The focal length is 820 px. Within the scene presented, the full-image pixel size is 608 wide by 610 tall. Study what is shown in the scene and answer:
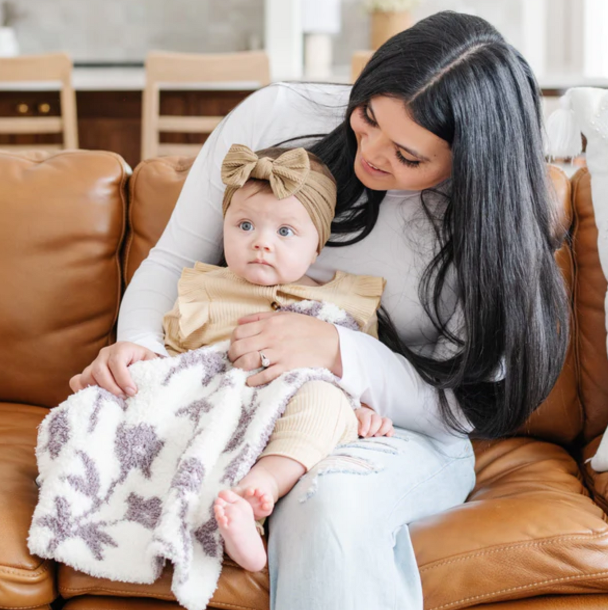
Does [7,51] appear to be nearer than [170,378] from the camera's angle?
No

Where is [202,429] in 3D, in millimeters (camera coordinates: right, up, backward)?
(-149, -182, -1192)

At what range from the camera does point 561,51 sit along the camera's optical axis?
4582mm

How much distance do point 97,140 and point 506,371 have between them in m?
3.10

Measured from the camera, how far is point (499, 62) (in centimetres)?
126

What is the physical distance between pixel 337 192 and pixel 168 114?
7.81 ft

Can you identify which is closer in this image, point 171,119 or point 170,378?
point 170,378

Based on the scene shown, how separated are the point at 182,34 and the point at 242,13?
0.39m

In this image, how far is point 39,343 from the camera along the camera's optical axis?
5.51 ft

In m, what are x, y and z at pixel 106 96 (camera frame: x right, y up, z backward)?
(-0.95, 1.00, -3.92)

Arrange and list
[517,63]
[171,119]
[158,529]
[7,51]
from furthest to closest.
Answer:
1. [7,51]
2. [171,119]
3. [517,63]
4. [158,529]

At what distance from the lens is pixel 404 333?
1.49 metres

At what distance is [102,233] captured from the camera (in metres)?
1.70

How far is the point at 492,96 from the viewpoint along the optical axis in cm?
125

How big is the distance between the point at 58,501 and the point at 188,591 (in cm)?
23

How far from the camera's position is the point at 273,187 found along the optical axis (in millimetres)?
1292

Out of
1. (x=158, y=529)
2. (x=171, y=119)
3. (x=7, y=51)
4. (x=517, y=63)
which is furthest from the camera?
(x=7, y=51)

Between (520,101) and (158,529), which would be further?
(520,101)

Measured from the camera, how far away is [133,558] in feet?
3.63

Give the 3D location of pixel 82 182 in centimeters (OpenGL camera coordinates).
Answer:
(-46, 26, -170)

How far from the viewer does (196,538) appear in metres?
1.11

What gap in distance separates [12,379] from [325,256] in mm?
717

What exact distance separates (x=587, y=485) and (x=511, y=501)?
280 mm
